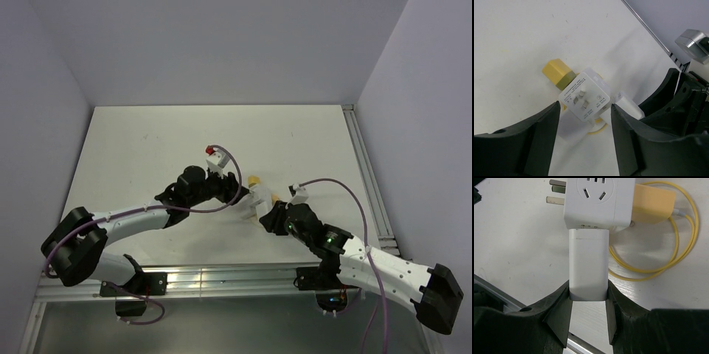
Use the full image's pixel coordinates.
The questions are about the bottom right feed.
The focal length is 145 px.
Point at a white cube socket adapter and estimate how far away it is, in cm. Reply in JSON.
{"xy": [599, 203], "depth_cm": 11.3}
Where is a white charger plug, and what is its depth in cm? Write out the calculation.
Location: (587, 266)
Edges: (588, 229), (588, 300)
Span in pixels = 300 - 229 = 71 px
True span ≈ 5.6 cm
Distance from the camera = focal length × true span / span in pixels = 145 × 5.6 / 71 = 11.4 cm
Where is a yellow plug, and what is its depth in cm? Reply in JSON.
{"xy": [654, 203], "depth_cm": 13.7}
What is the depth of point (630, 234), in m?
0.205
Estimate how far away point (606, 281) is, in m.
0.117
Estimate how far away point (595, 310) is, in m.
0.235
